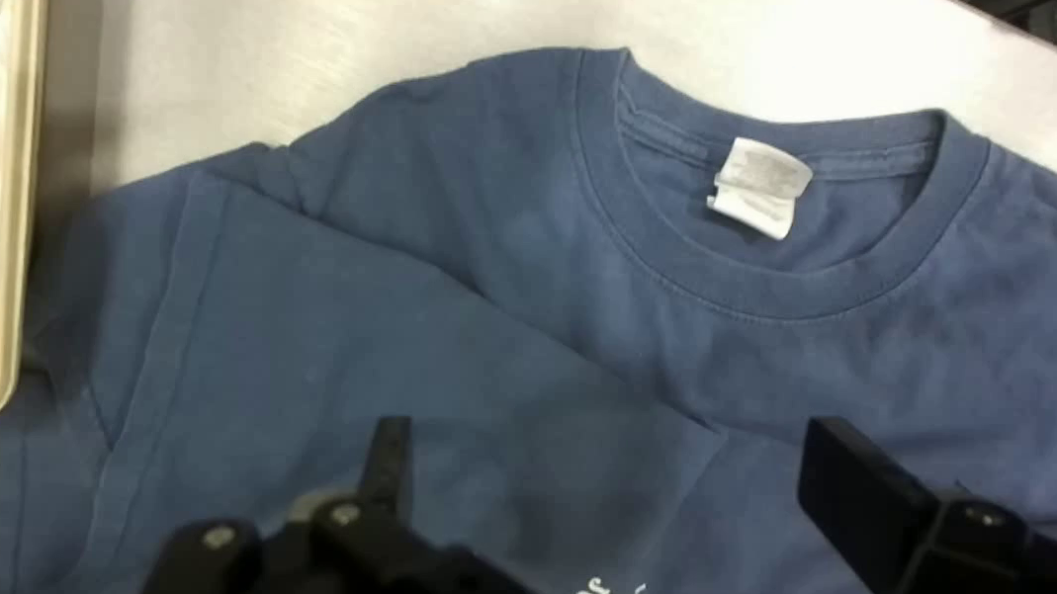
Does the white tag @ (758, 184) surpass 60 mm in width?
No.

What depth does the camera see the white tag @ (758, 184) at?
29.1 cm.

